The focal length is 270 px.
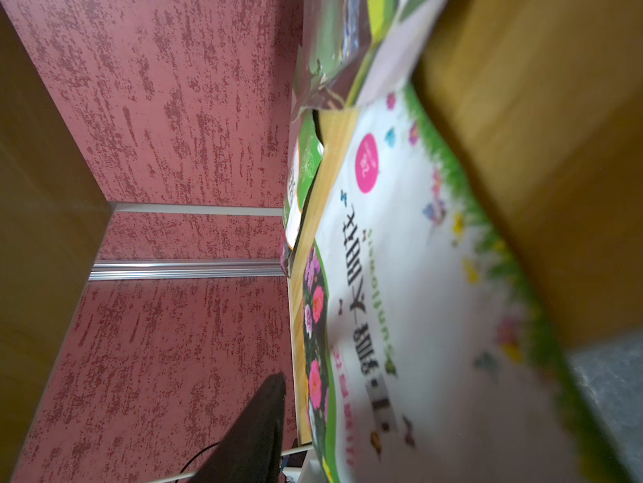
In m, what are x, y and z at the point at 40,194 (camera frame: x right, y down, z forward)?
(-0.179, -0.028, 0.186)

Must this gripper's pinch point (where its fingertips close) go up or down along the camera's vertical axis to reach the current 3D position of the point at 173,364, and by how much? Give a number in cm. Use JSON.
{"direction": "down", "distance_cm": 19.0}

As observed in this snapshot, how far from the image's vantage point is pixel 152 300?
0.663 metres

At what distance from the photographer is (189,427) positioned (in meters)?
0.541

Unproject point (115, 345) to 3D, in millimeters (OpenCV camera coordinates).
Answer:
(-424, 199, 596)

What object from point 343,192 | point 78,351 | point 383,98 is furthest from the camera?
point 78,351

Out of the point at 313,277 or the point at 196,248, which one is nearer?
the point at 313,277

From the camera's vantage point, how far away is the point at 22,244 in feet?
0.575

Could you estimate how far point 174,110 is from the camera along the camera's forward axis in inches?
16.82

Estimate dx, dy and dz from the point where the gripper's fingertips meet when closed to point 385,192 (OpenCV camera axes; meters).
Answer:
(0.010, -0.061, -0.024)

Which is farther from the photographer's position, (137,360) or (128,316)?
(128,316)

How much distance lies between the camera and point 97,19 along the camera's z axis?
336 mm

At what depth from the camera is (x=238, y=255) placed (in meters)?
0.726

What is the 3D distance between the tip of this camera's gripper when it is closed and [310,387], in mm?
49

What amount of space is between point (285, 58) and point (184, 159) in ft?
0.786

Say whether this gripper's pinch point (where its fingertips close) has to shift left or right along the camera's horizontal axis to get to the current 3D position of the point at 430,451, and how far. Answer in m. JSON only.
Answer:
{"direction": "right", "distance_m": 0.017}

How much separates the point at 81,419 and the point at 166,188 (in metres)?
0.411

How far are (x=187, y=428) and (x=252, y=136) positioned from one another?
52.2 centimetres

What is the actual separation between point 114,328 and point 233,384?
0.278m

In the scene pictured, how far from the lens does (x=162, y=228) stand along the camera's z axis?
2.014 feet

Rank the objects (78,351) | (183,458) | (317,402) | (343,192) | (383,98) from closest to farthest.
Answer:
(383,98) < (343,192) < (317,402) < (183,458) < (78,351)

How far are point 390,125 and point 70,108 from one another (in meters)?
0.526

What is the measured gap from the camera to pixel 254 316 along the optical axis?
0.686 meters

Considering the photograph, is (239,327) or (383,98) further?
(239,327)

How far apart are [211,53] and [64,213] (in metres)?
0.278

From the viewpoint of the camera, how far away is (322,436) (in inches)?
4.53

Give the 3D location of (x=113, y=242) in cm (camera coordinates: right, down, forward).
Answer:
(-45.2, 0.2, 62.7)
